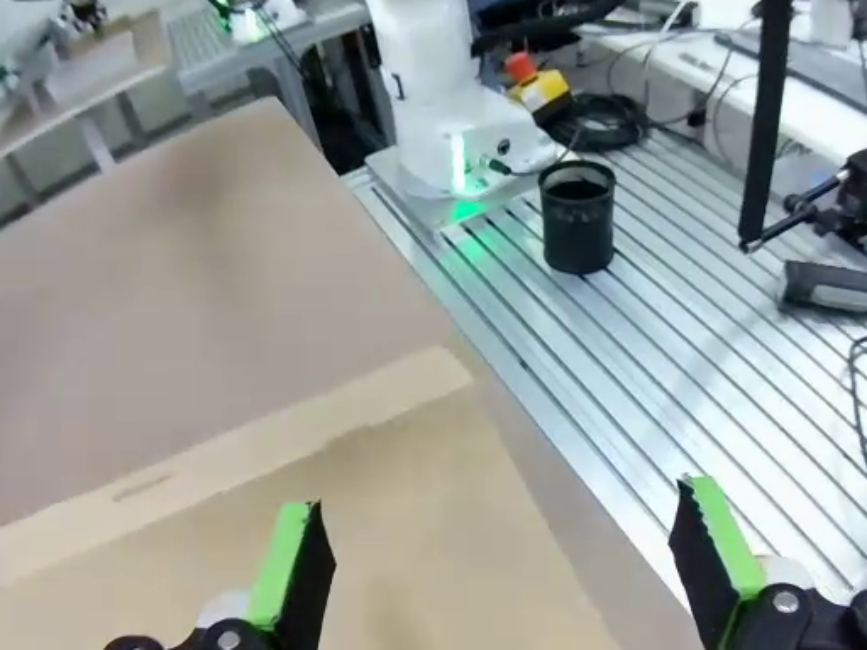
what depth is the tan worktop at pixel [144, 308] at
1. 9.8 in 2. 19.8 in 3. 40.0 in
2
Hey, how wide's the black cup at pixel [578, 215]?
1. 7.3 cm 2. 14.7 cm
1
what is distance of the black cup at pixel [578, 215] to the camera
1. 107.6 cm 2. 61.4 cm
2
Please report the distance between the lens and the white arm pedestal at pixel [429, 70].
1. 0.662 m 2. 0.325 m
1
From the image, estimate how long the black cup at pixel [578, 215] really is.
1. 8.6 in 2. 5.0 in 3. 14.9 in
2
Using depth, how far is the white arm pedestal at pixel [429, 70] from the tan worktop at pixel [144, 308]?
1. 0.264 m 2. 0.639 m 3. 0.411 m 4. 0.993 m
3
